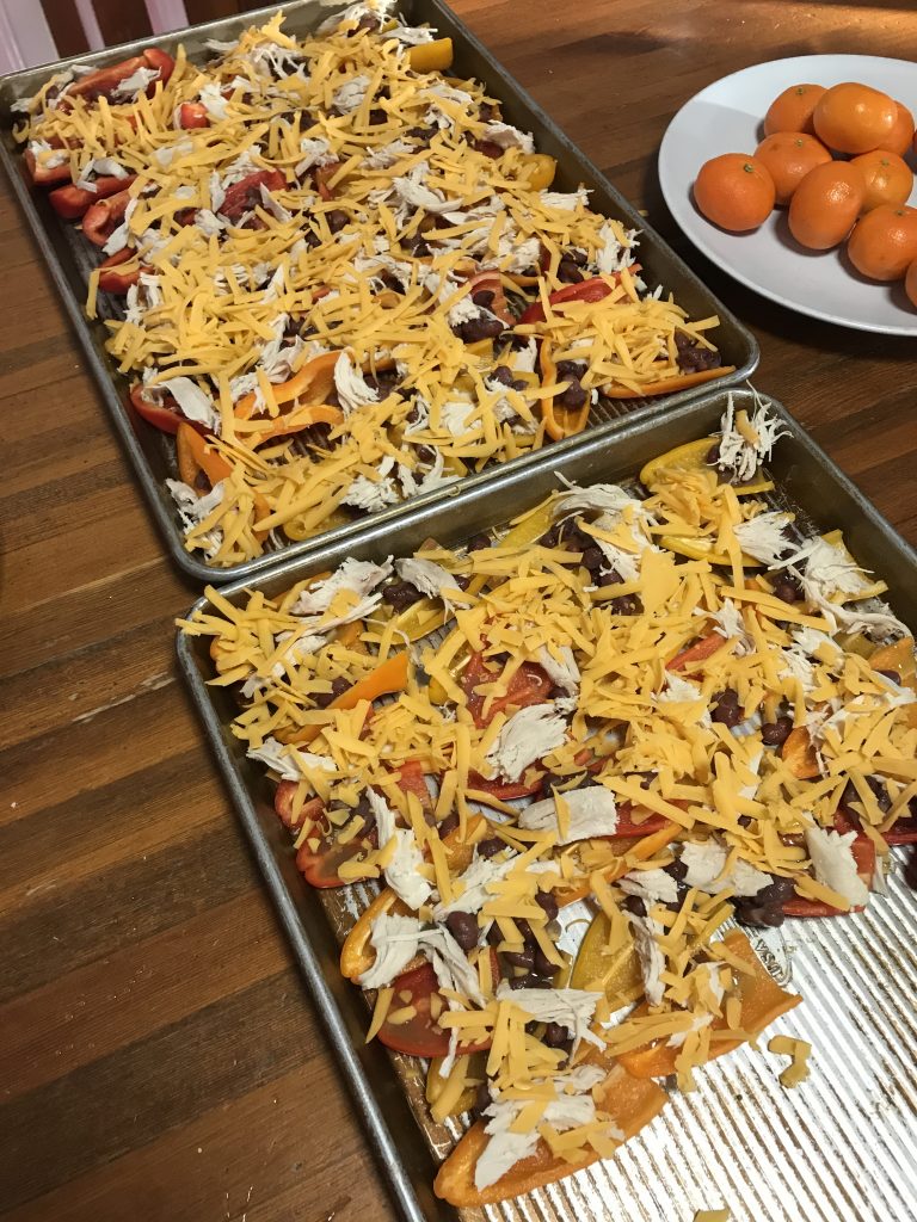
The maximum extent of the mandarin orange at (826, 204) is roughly 5.3 cm.
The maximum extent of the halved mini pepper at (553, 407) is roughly 7.9 cm.
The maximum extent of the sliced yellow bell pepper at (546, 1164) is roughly 9.3 cm.
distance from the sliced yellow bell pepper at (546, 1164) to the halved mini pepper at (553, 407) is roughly 35.9 cm
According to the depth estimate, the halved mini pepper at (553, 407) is 62.8 cm from the camera.
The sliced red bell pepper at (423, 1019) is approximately 4.2 cm in width.
